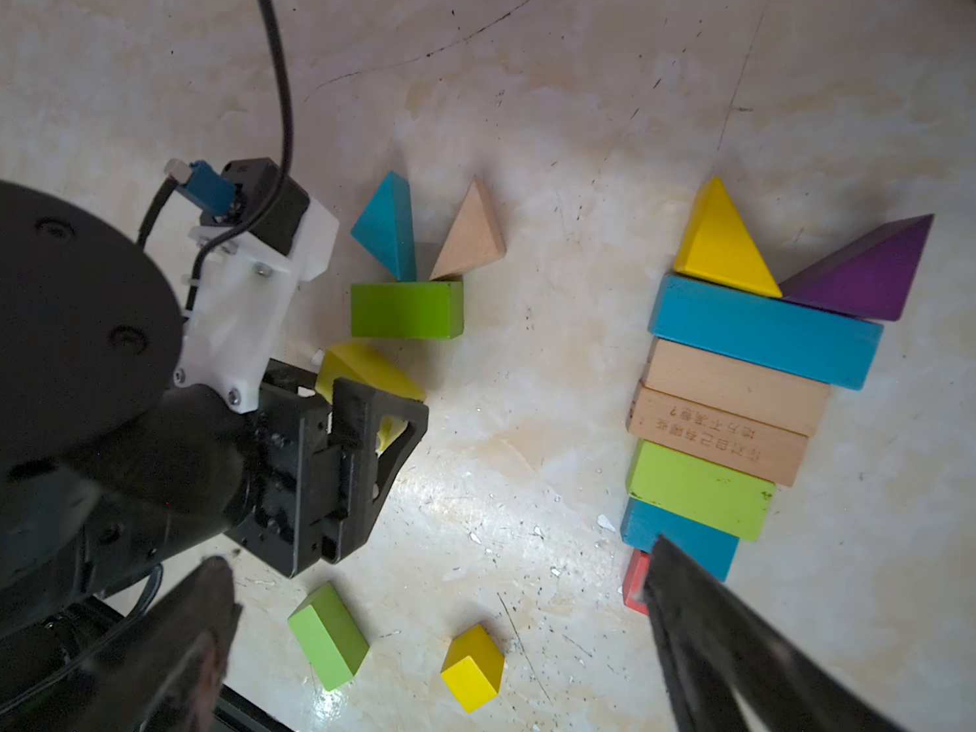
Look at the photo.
Q1. how far to strafe and how far to raise or lower to aim at the yellow brick at (471, 672)
I need it in cm. Round it. Write numbers in words.
A1. Right by two centimetres; down by nineteen centimetres.

Q2. how far is the yellow brick at (471, 672) in front of gripper along the direction its pointing
I need it in cm. Round it. Write numbers in words.
A2. Eight centimetres.

